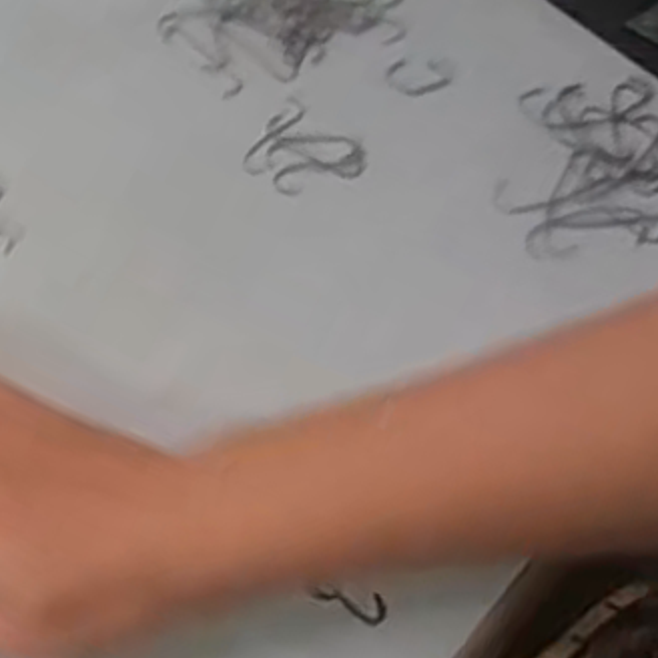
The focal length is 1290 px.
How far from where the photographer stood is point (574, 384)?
1.259 feet

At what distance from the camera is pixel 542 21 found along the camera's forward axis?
1.817ft

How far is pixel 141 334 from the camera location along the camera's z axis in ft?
1.592

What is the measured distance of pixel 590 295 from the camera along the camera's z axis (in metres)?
0.507

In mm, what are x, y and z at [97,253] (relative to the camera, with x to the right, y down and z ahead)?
(-91, -29, 495)

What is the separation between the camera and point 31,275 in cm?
48.6

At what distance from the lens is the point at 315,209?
51.0 cm

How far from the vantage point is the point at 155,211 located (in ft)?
1.662

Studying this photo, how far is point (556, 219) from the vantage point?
1.680ft

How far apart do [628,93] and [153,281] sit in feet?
0.686

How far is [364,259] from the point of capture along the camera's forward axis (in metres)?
0.505

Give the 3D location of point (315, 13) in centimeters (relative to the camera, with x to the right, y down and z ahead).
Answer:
(-0.6, -13.2, 53.7)

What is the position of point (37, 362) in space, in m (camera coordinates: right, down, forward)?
(-0.109, 0.012, 0.472)
